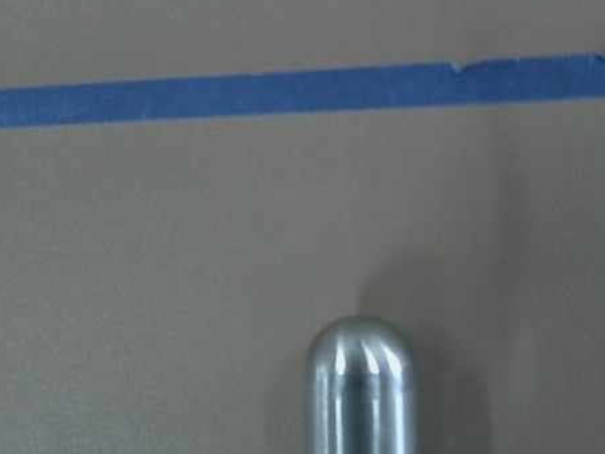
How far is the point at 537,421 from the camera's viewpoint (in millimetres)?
147

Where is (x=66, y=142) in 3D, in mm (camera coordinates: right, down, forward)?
(-60, -22, 159)

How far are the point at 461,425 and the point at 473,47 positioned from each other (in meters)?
0.089

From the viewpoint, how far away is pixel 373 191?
0.147 metres

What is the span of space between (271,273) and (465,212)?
0.049m

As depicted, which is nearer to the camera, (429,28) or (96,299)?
(429,28)

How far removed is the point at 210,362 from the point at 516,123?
0.095 metres

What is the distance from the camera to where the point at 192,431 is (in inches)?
6.52

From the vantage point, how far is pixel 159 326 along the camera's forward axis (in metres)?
0.162

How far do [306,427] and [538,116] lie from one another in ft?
0.293

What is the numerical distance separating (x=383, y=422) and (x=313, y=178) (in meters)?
0.058

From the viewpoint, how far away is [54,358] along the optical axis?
6.67 inches

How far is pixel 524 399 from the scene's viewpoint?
0.147 meters

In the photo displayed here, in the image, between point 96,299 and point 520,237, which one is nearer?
point 520,237

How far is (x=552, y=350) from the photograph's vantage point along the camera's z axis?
0.475 ft

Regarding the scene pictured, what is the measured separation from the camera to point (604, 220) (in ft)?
0.454

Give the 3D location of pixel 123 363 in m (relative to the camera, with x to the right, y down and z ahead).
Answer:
(-0.047, 0.036, 0.166)

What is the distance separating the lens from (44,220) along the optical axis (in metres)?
0.164

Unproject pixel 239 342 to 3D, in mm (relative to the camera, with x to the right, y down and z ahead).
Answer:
(-16, 29, 159)

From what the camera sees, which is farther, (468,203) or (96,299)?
(96,299)

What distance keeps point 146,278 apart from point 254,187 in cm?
3.7
